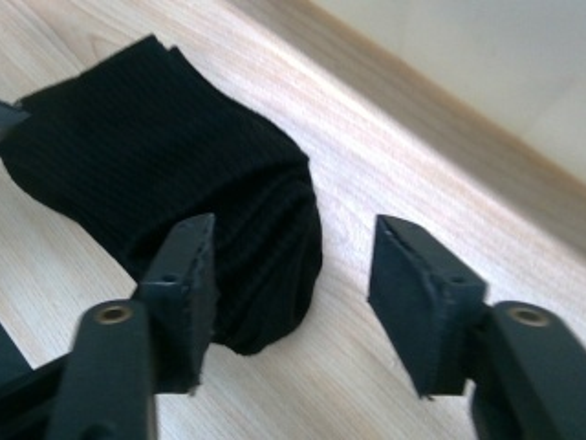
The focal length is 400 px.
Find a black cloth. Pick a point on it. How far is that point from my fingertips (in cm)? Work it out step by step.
Where the fingertips would meet: pixel (290, 243), depth ≈ 11.2 cm
Black cloth: pixel (138, 151), depth ≈ 16.5 cm
Ahead = object depth − fingertip depth = 16.5 − 11.2 = 5.3 cm
Right of the fingertips ≈ -5.9 cm
Down from the fingertips ≈ -3.5 cm
Straight-line distance = √(ahead² + right² + down²) = √(5.3² + (-5.9)² + (-3.5)²) = 8.7 cm
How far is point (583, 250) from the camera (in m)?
0.14
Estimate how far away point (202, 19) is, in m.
0.20
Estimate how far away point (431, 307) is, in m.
0.07
